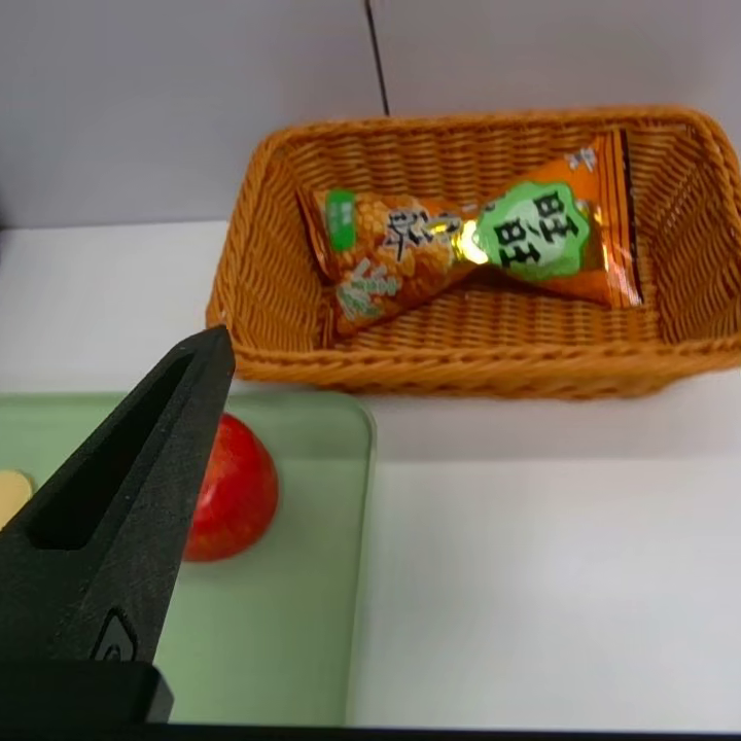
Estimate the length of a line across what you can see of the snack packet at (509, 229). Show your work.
True span ≈ 19.8 cm
Edges: (315, 251), (629, 217)
Span in the image = √((629 − 315)² + (251 − 217)²) = 316 px
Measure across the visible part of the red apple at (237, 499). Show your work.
True span ≈ 6.5 cm
Edges: (221, 558), (255, 436)
Span in the image = √((255 − 221)² + (558 − 436)²) = 127 px
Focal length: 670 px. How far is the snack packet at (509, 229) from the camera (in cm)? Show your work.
Distance from the camera = focal length × true span ÷ span in the image = 670 × 19.8 ÷ 316 = 42.0 cm
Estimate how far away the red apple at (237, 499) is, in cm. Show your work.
Distance from the camera = focal length × true span ÷ span in the image = 670 × 6.5 ÷ 127 = 34.3 cm
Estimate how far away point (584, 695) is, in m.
0.321
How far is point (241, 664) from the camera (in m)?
0.344
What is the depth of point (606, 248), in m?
0.416
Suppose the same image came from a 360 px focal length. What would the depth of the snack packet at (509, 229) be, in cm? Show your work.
Distance from the camera = focal length × true span ÷ span in the image = 360 × 19.8 ÷ 316 = 22.6 cm
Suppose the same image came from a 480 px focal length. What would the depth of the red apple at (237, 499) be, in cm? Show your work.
Distance from the camera = focal length × true span ÷ span in the image = 480 × 6.5 ÷ 127 = 24.6 cm
